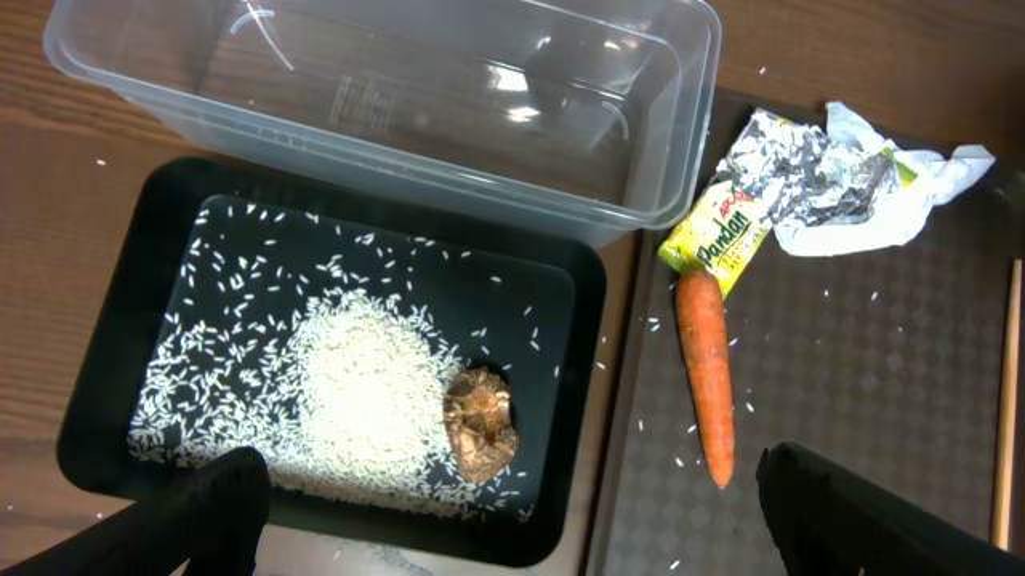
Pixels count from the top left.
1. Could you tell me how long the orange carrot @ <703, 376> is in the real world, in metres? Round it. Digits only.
0.13
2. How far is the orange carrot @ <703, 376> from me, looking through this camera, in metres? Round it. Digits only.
0.32
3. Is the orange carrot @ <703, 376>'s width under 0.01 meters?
no
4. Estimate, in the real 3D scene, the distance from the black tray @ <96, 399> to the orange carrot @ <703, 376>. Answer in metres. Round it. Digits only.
0.35
